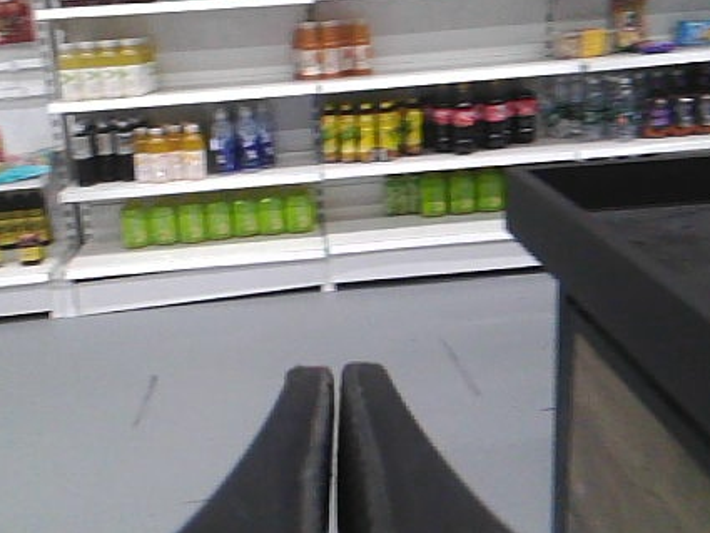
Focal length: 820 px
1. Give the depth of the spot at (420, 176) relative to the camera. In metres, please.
Approximately 3.012 m.
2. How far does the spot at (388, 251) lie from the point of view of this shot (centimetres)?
Approximately 282.7 cm.
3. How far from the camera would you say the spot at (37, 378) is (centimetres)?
Approximately 234.8 cm.
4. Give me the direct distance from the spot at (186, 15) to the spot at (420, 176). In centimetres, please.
Approximately 100.7 cm.
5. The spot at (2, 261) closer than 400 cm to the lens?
Yes.
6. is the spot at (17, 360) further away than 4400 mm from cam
No.
